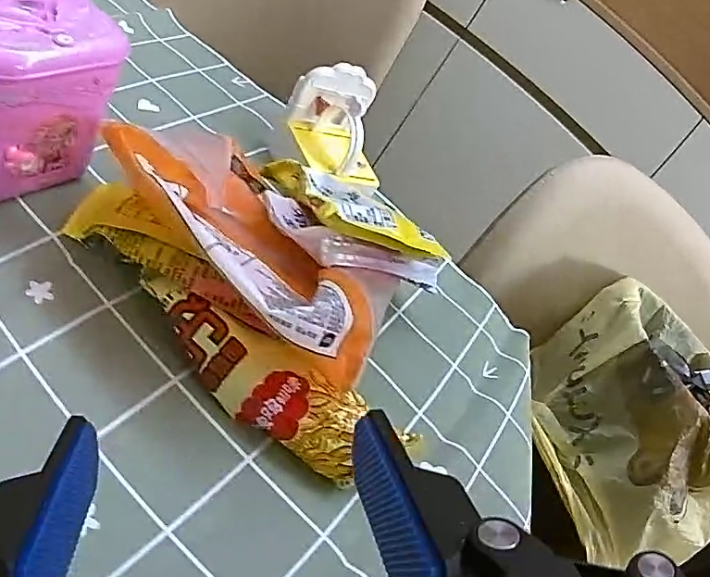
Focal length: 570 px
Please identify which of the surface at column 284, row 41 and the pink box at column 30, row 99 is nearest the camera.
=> In the comparison between the surface at column 284, row 41 and the pink box at column 30, row 99, the closer to the camera is the pink box at column 30, row 99.
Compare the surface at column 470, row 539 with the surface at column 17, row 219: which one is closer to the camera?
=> Between the surface at column 470, row 539 and the surface at column 17, row 219, the one closer to the camera is the surface at column 470, row 539.
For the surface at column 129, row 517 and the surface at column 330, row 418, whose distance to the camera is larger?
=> Depth comparison of the surface at column 129, row 517 and the surface at column 330, row 418: the farther is the surface at column 330, row 418.
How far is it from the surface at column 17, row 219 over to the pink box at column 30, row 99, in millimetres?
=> The segment joining the surface at column 17, row 219 and the pink box at column 30, row 99 has a length of 70 mm.
